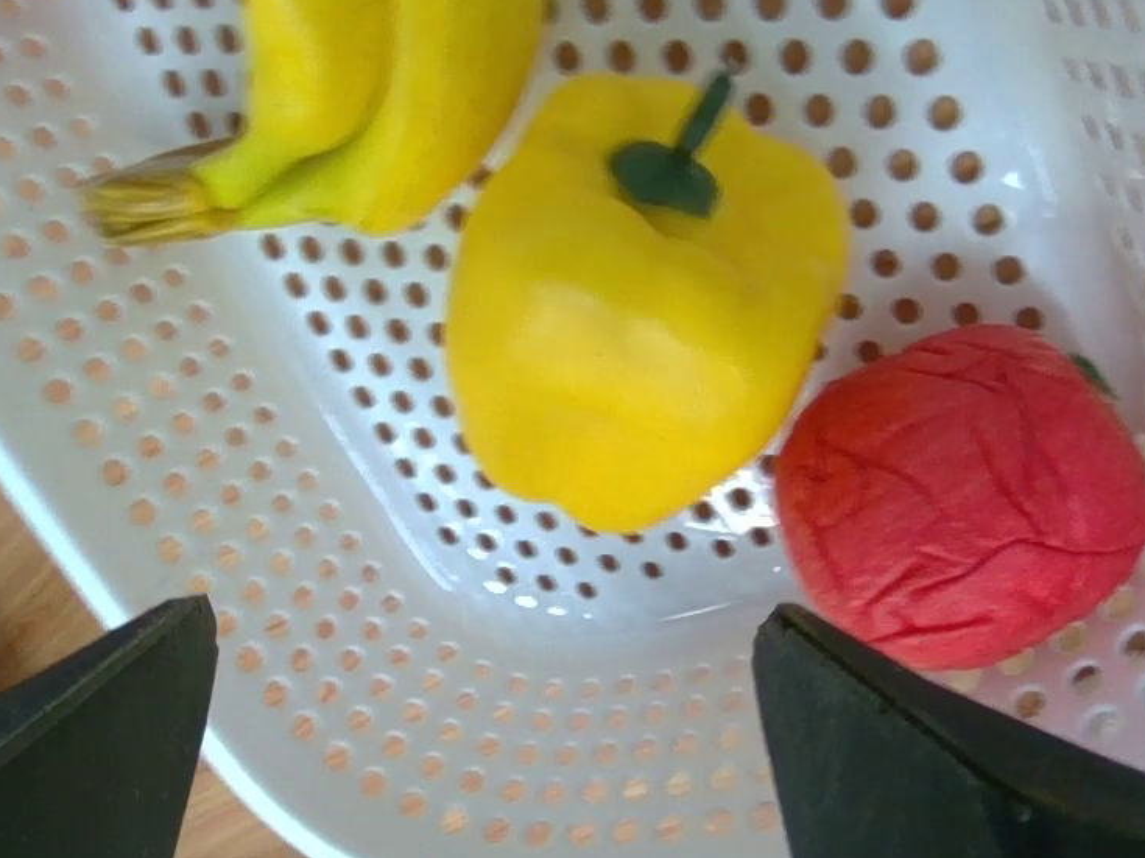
Question: Splitting the image down the middle and listing items per half, on which half's list, right or left, does the basket at pixel x=198, y=483 not appear?
Answer: right

Question: In a copy of this image mirrored top-to-bottom, is the red fruit at pixel x=960, y=492 to the left or right of the yellow pepper at pixel x=644, y=330?
Answer: right

Question: If this image were projected onto a thin translucent screen, which side of the yellow pepper at pixel x=644, y=330 would the red fruit at pixel x=960, y=492 seem to be on, right or left, to someone standing behind the screen?
Answer: left

